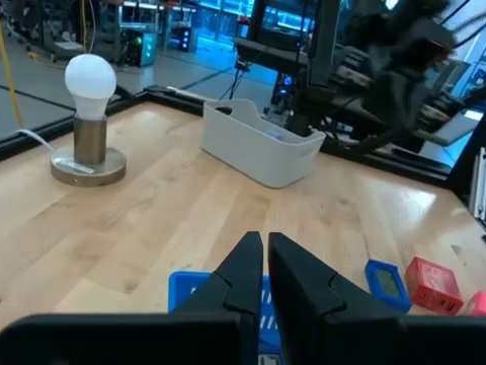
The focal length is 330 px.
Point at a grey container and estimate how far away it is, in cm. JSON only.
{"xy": [272, 155], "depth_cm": 50.7}
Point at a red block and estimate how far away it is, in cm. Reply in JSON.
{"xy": [434, 293], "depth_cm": 34.9}
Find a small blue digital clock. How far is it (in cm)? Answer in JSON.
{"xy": [387, 288], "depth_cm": 35.3}
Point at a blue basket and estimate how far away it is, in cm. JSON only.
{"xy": [184, 282], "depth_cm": 24.6}
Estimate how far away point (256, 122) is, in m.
0.664
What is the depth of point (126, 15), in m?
4.577
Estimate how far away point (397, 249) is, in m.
0.457
